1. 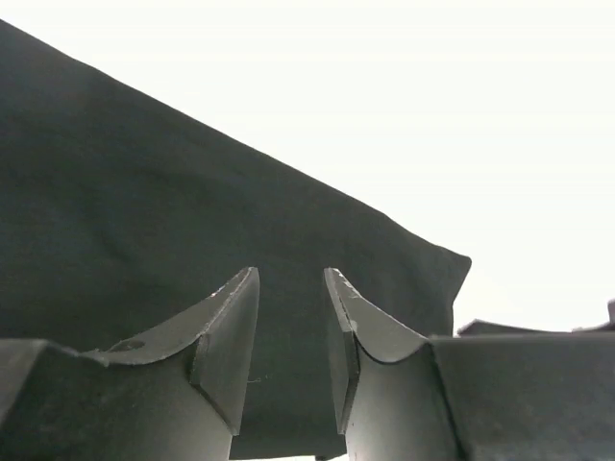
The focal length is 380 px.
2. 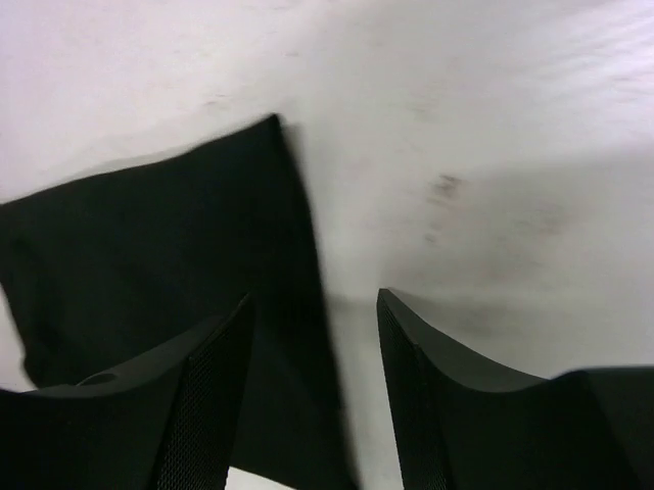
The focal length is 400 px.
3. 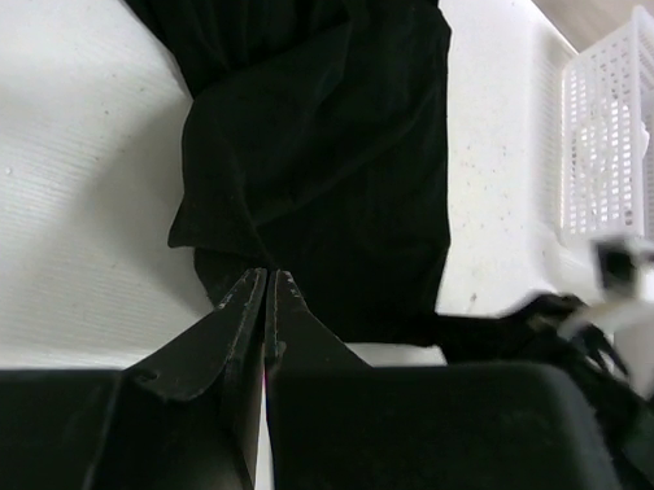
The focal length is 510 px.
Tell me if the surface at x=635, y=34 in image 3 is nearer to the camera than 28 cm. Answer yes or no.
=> No
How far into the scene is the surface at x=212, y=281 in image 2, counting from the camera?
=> Approx. 20.5 cm
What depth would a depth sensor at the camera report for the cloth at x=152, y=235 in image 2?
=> Approx. 22.6 cm
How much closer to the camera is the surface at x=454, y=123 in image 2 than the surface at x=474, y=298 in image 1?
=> 29.2 cm
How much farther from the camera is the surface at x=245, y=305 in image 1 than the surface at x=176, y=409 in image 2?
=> 4.8 cm
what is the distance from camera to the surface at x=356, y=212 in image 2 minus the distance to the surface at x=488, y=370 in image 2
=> Approx. 7.4 cm
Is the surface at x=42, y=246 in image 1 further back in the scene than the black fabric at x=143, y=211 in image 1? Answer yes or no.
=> No
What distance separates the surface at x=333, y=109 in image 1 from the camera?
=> Approx. 27.6 cm
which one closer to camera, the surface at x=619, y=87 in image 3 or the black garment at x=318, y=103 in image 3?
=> The black garment at x=318, y=103 in image 3
